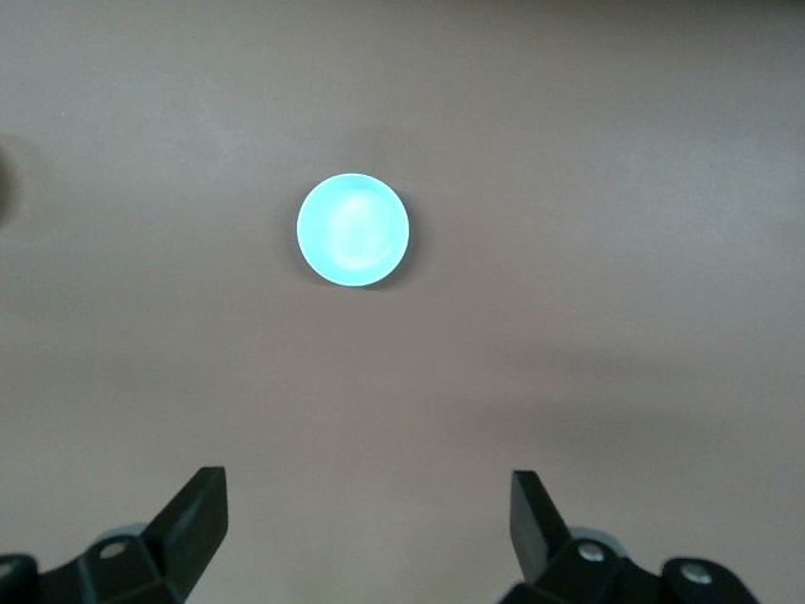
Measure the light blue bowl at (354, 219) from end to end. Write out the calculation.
True size: about 12.2 cm
Edge pixels: (352, 174), (352, 286)
Size in pixels = 286 - 174 = 112 px
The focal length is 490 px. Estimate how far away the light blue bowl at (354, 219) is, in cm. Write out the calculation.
Distance = focal length * true size / size in pixels = 490 * 12.2 / 112 = 53.4 cm
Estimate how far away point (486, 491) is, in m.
0.616
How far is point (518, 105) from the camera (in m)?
0.539
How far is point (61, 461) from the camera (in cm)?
61.8
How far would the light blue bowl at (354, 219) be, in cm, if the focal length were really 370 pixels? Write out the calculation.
Distance = focal length * true size / size in pixels = 370 * 12.2 / 112 = 40.3 cm
